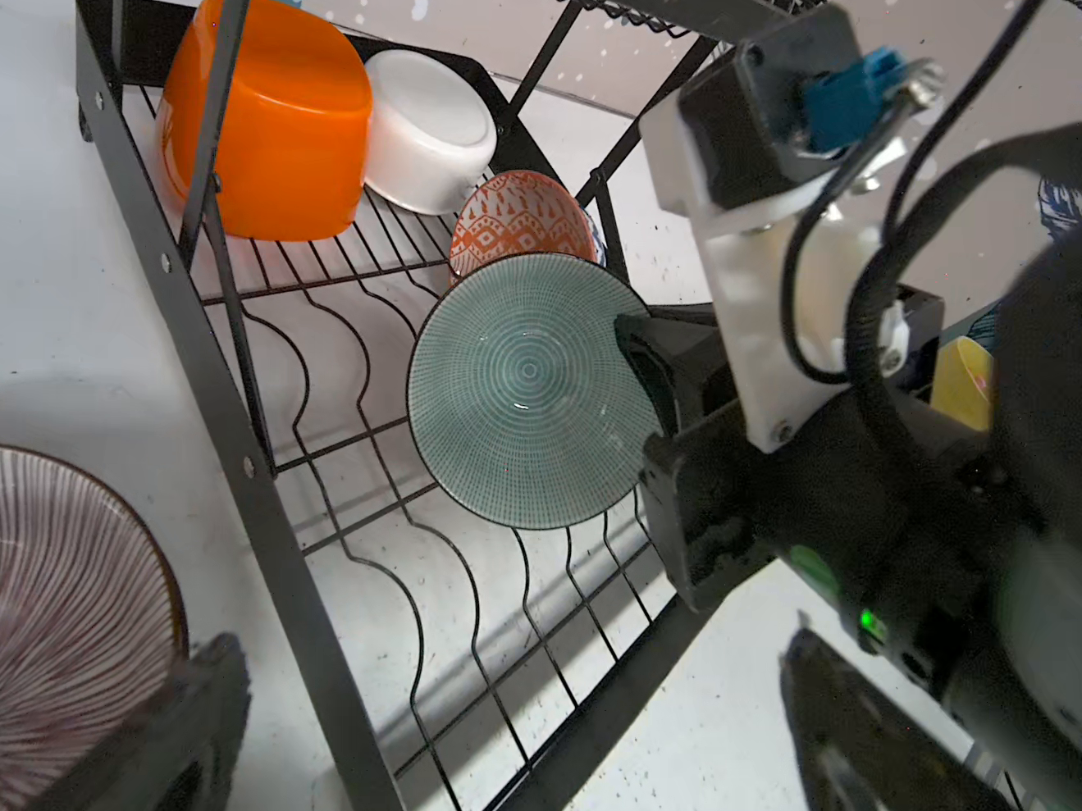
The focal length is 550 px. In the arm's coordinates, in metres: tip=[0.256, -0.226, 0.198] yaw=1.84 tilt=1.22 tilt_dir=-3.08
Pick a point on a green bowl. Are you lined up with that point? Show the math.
Green bowl: at (524, 387)
Where the gripper would land, going straight down: (263, 765)
Error right in the image: about 0.059 m
Error up in the image: about 0.126 m
Image right, in the arm's axes = (cos(yaw), sin(yaw)) = (cos(1.84), sin(1.84)) = (-0.266, 0.964)
Image up, in the arm's axes = (-sin(yaw), cos(yaw)) = (-0.964, -0.266)
Move = error right * image right + error up * image up = 0.059 * (-0.266, 0.964) + 0.126 * (-0.964, -0.266) = (-0.137, 0.023) m
Goal = tip + move = (0.256, -0.226) + (-0.137, 0.023) = (0.119, -0.203) m
Length of the move = sqrt((-0.137)^2 + 0.023^2) = 0.139 m
Lined up (within 0.02 m)? 0.139 >= 0.02, so no
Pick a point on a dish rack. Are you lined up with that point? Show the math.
Dish rack: at (249, 457)
Where the gripper would land, going straight down: (263, 765)
Error right in the image: about -0.042 m
Error up in the image: about 0.085 m
Image right, in the arm's axes = (cos(yaw), sin(yaw)) = (cos(1.84), sin(1.84)) = (-0.266, 0.964)
Image up, in the arm's axes = (-sin(yaw), cos(yaw)) = (-0.964, -0.266)
Move = error right * image right + error up * image up = -0.042 * (-0.266, 0.964) + 0.085 * (-0.964, -0.266) = (-0.071, -0.063) m
Goal = tip + move = (0.256, -0.226) + (-0.071, -0.063) = (0.185, -0.289) m
Length of the move = sqrt((-0.071)^2 + (-0.063)^2) = 0.095 m
Lined up (within 0.02 m)? 0.095 >= 0.02, so no
